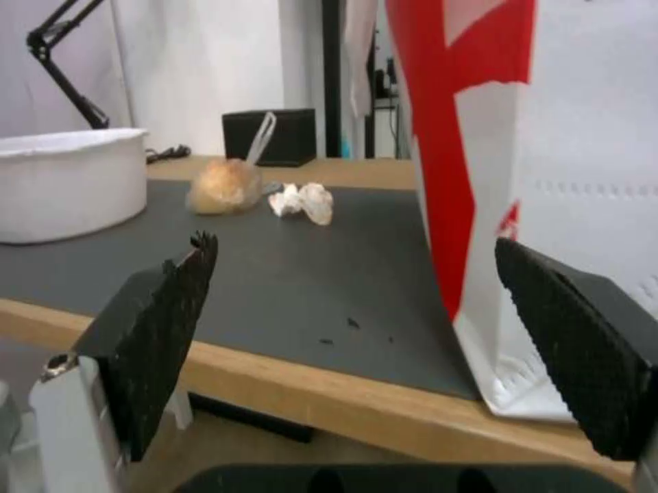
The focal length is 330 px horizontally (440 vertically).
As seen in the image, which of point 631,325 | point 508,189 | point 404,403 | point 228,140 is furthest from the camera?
point 228,140

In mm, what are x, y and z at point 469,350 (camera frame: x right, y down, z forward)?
(81, 45, 197)

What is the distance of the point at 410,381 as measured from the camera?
21.7 cm

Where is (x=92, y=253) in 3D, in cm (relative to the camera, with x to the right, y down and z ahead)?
(-29.0, 0.4, 40.4)

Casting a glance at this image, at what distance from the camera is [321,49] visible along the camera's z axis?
1.066 m

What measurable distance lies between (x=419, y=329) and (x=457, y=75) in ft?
0.472

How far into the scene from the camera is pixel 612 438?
7.5 cm

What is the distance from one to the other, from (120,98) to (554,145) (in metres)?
1.182

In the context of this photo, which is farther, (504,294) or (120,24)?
(120,24)

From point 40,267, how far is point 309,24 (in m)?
0.832

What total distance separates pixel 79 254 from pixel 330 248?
11.94 inches

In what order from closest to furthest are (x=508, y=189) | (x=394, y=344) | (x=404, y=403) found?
(x=508, y=189)
(x=404, y=403)
(x=394, y=344)

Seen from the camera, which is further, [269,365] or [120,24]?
[120,24]

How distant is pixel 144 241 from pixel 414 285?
13.36 inches

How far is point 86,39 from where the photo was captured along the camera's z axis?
0.986m

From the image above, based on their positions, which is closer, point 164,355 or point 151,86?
point 164,355

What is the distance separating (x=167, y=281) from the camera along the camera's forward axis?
9.1 centimetres

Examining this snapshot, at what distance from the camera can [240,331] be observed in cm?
27.2

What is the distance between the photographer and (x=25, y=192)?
0.394m

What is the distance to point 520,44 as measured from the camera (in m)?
0.151

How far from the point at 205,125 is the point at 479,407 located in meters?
0.961

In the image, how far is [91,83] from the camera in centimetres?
101.6

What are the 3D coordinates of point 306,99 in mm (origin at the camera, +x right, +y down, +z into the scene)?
(-74, -338, 1004)
